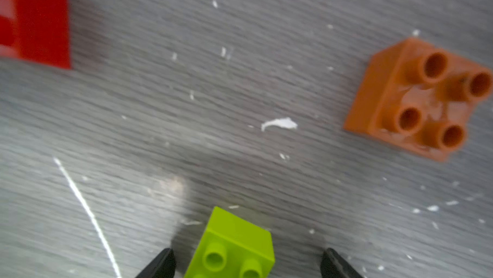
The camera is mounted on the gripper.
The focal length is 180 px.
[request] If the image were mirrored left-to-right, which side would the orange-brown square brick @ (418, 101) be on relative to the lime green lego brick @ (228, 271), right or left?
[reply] left
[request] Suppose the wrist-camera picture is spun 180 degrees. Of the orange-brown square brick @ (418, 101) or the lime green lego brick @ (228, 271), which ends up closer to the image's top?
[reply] the lime green lego brick
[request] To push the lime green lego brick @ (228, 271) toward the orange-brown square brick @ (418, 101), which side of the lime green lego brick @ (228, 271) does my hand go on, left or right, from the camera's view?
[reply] left
